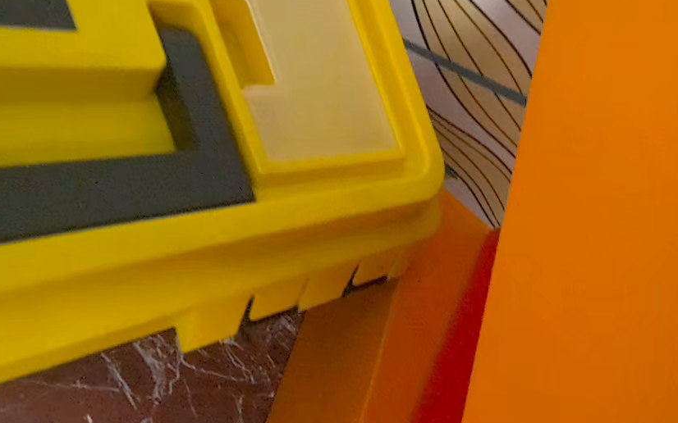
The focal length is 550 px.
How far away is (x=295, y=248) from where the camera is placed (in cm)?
23.5

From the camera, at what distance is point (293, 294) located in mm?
245

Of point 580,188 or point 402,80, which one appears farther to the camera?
point 402,80

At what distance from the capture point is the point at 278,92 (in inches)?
9.26

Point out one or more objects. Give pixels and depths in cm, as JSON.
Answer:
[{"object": "yellow toolbox", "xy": [32, 84], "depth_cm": 19.1}]

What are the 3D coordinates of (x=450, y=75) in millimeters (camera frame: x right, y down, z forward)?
(86, -96, 423)

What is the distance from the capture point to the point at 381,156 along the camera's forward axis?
25.2 cm

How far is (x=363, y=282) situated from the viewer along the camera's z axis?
0.908 ft

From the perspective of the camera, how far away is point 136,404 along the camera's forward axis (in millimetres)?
339

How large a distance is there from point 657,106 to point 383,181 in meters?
0.124

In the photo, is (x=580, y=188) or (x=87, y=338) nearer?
(x=580, y=188)

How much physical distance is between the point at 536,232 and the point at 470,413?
5.8 centimetres

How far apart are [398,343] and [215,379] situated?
0.429ft

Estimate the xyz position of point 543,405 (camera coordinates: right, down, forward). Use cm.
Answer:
(5.3, 4.7, 13.3)

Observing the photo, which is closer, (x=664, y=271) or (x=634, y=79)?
(x=664, y=271)

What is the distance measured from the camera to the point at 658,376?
10.7 cm

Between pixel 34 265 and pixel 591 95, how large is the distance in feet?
0.561

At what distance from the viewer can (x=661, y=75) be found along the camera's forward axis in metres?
0.152
